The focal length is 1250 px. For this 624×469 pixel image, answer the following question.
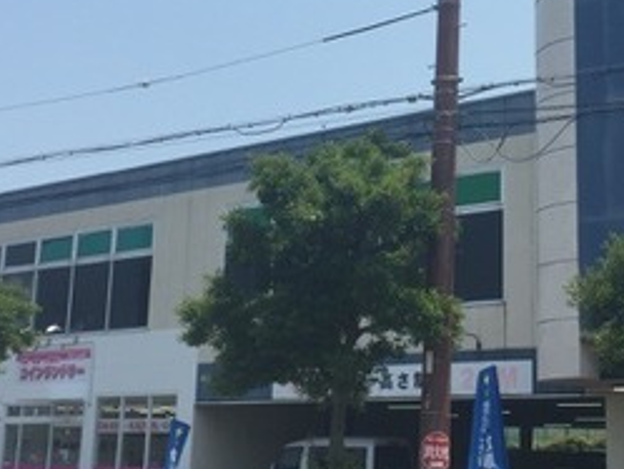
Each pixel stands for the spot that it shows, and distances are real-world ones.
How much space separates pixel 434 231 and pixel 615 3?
8.20 metres

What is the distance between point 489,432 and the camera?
21.6 meters

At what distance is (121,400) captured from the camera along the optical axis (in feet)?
109

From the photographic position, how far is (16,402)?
119 ft

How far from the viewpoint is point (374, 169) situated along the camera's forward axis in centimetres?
1536

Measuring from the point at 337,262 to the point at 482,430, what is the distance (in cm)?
793

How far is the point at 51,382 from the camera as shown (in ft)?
115

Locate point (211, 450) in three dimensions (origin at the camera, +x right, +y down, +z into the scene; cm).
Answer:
(-241, 524, 3163)

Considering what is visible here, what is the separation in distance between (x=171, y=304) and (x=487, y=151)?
398 inches

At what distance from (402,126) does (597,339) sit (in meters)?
14.5

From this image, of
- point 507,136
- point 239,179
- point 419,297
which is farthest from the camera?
point 239,179

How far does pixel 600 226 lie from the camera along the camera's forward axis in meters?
20.7

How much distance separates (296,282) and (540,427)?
2509 centimetres

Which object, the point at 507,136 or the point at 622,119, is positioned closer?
the point at 622,119

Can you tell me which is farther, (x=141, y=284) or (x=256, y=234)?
(x=141, y=284)

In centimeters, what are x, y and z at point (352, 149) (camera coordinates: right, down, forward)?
(51, -108, 1585)

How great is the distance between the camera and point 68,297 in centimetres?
3538

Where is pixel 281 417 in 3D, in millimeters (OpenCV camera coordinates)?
(-738, 4682, 33039)

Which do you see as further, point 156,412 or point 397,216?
point 156,412

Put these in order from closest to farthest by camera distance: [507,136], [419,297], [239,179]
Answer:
[419,297], [507,136], [239,179]

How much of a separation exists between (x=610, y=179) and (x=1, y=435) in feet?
71.9

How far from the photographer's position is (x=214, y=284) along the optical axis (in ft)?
51.8

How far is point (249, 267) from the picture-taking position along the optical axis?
15.6m
